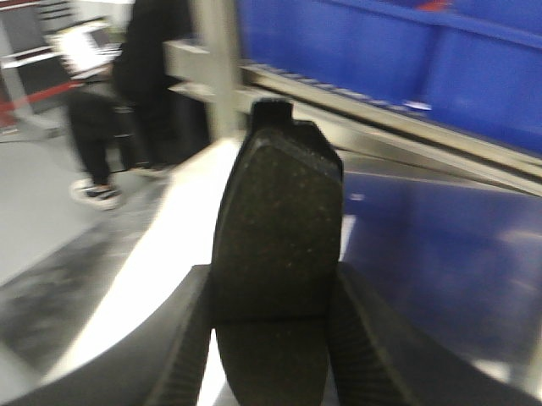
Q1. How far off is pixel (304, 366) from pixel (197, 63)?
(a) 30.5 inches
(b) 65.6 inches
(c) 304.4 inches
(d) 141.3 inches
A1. (a)

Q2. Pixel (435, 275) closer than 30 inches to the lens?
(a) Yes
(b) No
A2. (a)

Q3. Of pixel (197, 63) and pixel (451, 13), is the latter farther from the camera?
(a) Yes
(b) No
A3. (b)

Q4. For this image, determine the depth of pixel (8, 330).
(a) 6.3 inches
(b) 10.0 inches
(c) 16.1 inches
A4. (c)

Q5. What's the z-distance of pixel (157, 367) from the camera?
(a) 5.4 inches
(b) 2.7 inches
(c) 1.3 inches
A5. (b)

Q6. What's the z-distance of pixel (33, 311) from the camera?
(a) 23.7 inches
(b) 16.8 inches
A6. (b)

